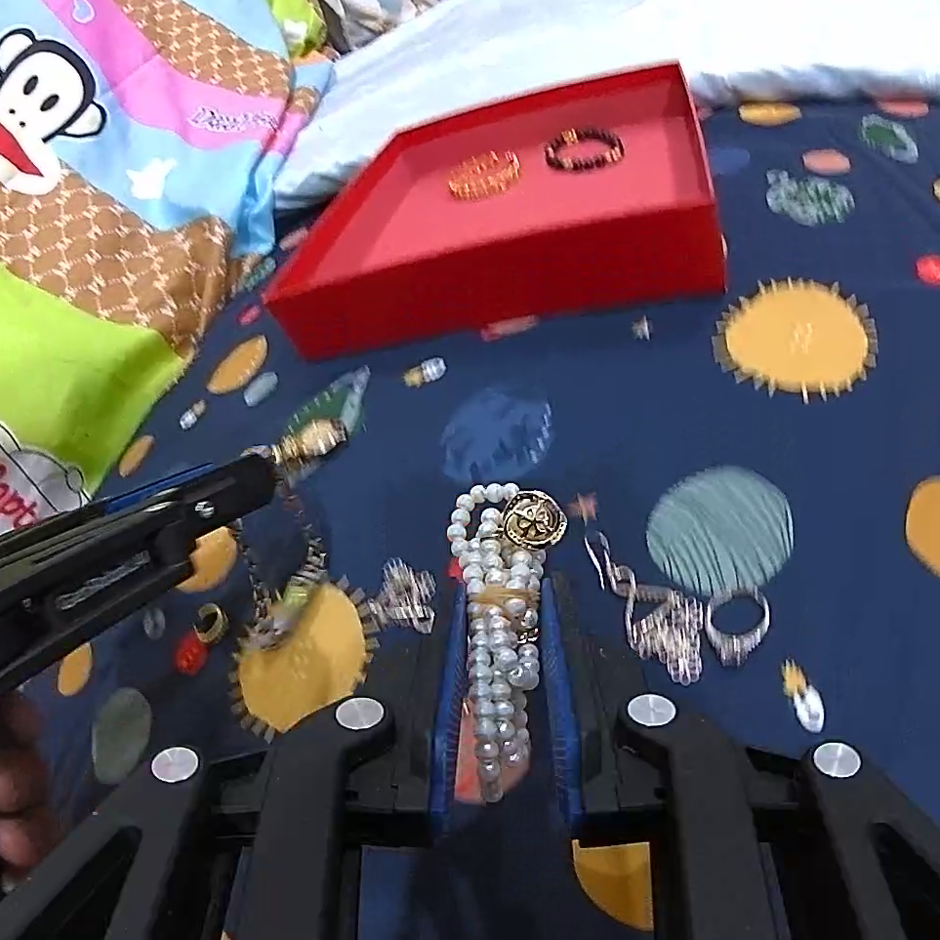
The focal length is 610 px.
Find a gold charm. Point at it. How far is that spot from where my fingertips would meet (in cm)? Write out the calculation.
Where the fingertips would meet: at (509, 616), depth ≈ 12.9 cm
Gold charm: at (531, 521), depth ≈ 14.0 cm
Forward = object depth - fingertip depth = 14.0 - 12.9 = 1.1 cm
Right of the fingertips ≈ 0.5 cm
Down from the fingertips ≈ -2.0 cm
Distance = √(forward² + right² + down²) = √(1.1² + 0.5² + (-2.0)²) = 2.3 cm
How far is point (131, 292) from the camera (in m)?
0.43
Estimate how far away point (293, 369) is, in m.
0.35
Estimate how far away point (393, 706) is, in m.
0.08
